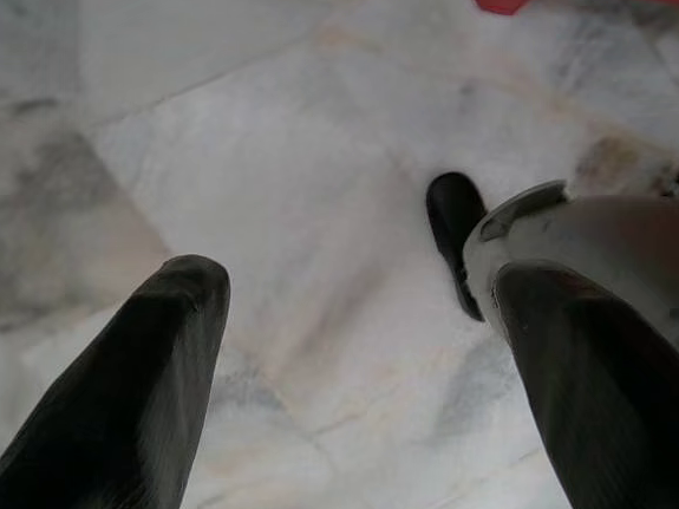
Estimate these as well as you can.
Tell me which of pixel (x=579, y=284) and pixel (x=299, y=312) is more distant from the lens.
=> pixel (x=299, y=312)
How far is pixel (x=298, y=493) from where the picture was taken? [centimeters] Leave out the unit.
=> 69.4
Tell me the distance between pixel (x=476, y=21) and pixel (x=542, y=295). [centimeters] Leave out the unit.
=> 56.4
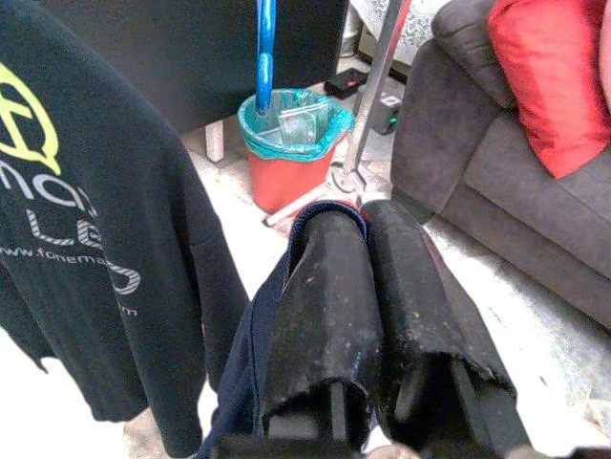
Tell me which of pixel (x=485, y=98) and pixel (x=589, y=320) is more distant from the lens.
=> pixel (x=589, y=320)
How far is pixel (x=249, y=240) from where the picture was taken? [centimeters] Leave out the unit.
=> 96.8
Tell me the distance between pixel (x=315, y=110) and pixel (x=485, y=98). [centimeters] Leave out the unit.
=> 34.8
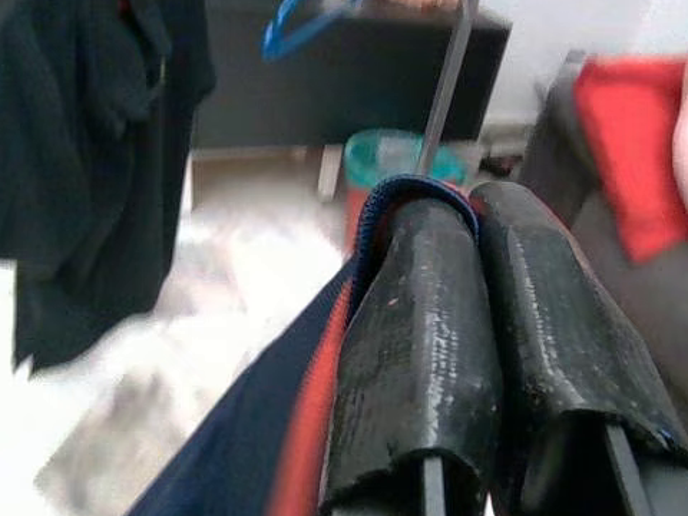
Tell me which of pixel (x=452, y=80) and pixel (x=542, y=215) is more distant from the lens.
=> pixel (x=452, y=80)
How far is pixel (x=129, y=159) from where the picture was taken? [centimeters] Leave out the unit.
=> 74.9
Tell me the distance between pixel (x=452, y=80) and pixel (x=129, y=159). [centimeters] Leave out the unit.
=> 47.7
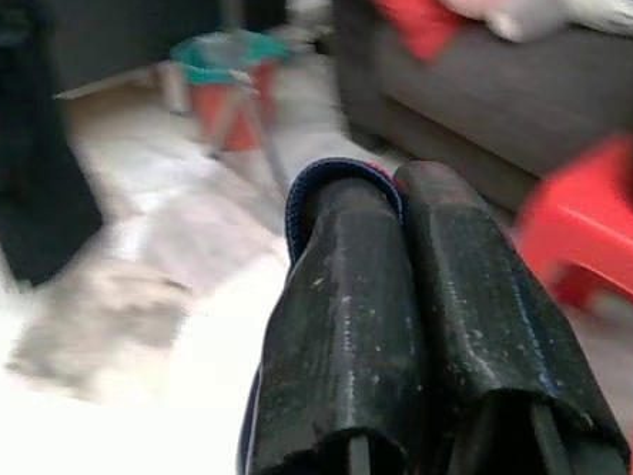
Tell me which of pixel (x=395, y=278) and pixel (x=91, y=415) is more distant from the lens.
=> pixel (x=91, y=415)
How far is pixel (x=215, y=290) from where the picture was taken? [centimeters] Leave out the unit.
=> 115.7
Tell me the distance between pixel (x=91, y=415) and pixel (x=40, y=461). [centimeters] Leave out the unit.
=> 9.5
